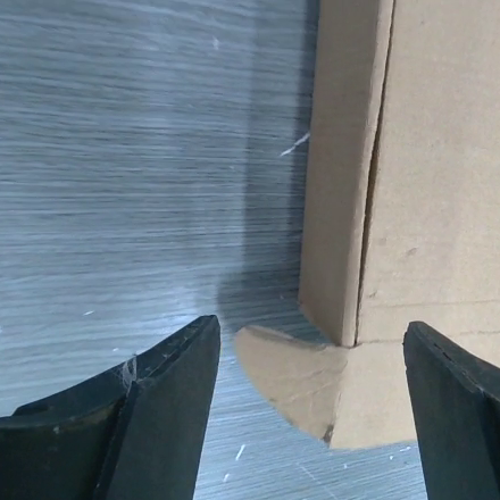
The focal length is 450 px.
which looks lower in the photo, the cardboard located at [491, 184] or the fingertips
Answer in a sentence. In the photo, the fingertips appear lower than the cardboard located at [491, 184].
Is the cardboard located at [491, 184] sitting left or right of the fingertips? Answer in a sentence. The side of the gripper that the cardboard located at [491, 184] is on is the right.
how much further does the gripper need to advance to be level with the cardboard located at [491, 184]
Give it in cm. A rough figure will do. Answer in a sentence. Projected onto the approach axis, the distance from the fingertips to the cardboard located at [491, 184] comes to 7 cm.
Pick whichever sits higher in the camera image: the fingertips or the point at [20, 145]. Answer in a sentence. In the camera image, the point at [20, 145] appears higher than the fingertips.
